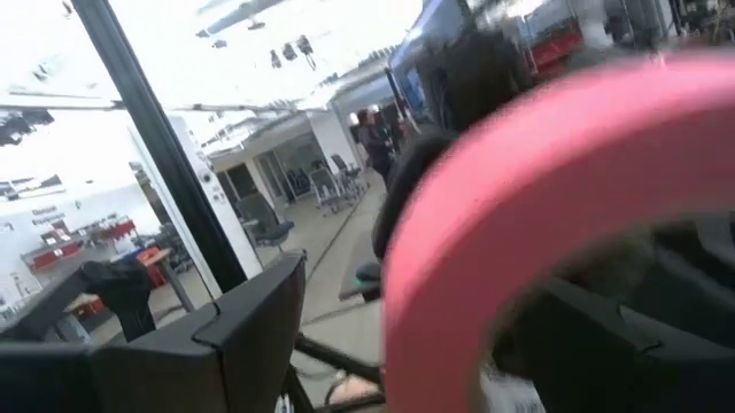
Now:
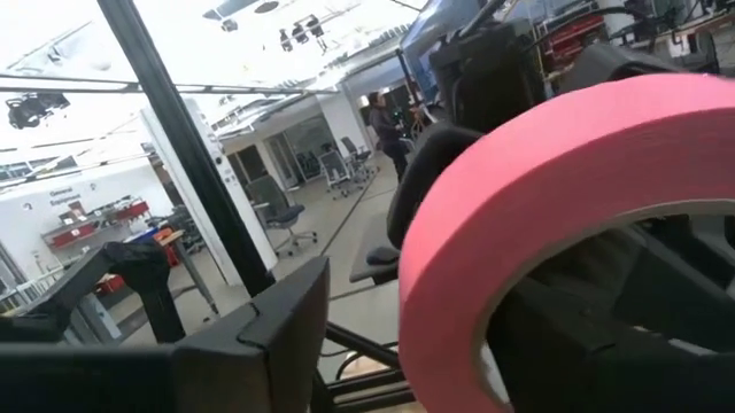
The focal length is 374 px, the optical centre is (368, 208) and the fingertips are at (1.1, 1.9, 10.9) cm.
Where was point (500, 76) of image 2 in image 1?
[488, 85]
